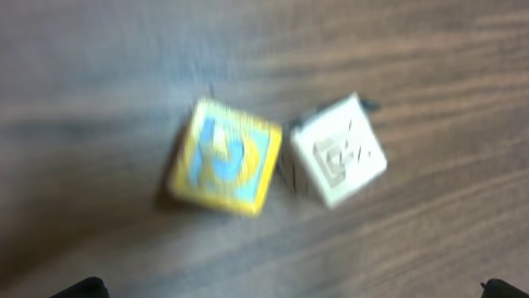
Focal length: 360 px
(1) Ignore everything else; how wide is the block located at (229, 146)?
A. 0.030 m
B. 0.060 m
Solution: A
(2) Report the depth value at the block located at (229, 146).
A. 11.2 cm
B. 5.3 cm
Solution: A
